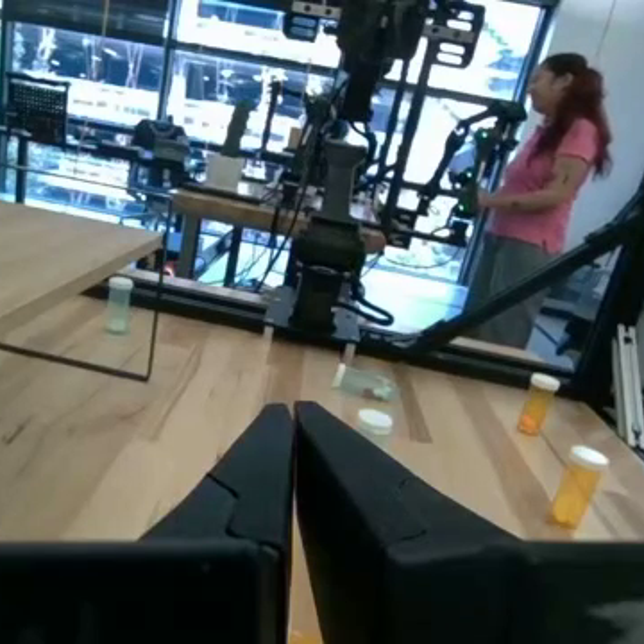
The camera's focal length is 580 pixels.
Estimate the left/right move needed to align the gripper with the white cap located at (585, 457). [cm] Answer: 25.8 cm right
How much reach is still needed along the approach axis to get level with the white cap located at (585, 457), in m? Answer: 0.287 m
